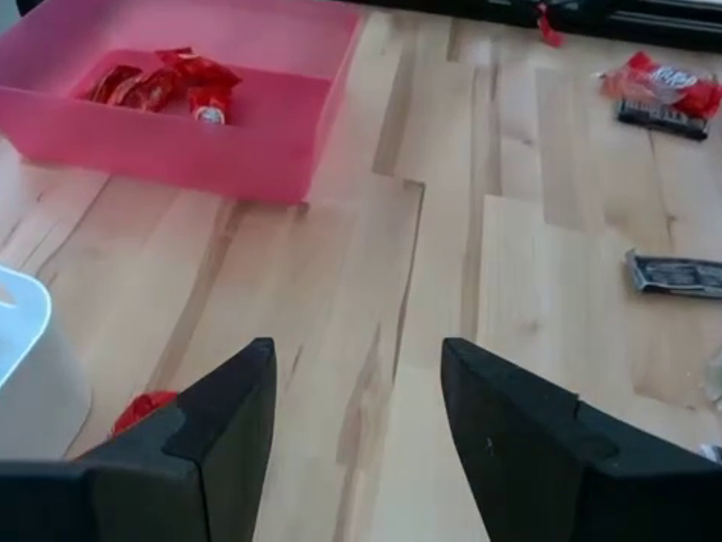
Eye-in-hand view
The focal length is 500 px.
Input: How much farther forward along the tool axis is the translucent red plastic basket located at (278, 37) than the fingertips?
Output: 382 millimeters.
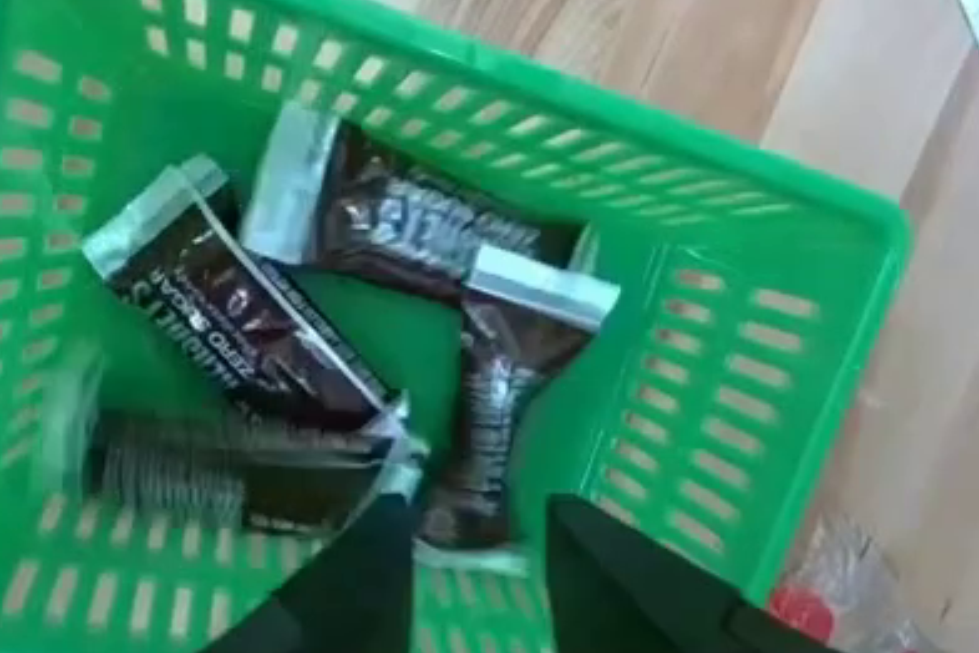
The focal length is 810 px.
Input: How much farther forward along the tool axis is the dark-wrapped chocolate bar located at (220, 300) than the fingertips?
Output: 58 millimeters.
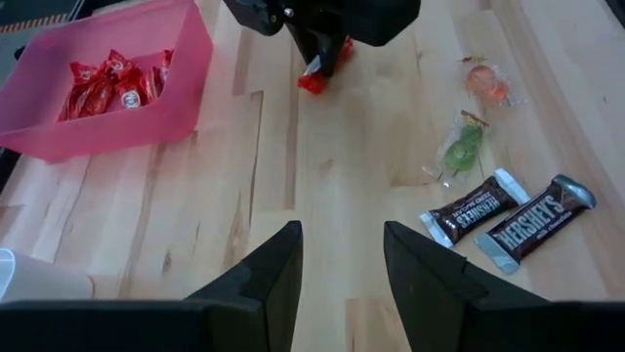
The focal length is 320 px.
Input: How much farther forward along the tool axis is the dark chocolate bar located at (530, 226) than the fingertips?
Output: 109 millimeters.
